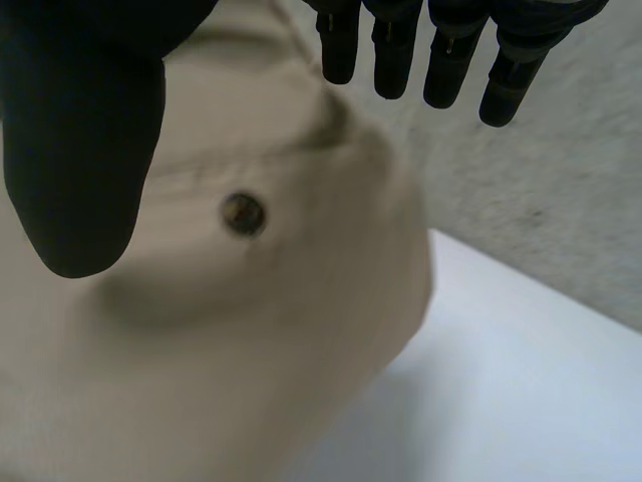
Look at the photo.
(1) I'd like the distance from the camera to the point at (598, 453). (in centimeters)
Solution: 24.8
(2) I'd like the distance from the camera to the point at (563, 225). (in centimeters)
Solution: 47.9
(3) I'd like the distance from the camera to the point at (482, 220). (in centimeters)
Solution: 53.5
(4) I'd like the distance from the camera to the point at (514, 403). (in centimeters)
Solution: 27.7
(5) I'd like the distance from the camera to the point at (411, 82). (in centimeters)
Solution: 55.5
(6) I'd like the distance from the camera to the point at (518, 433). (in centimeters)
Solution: 25.6
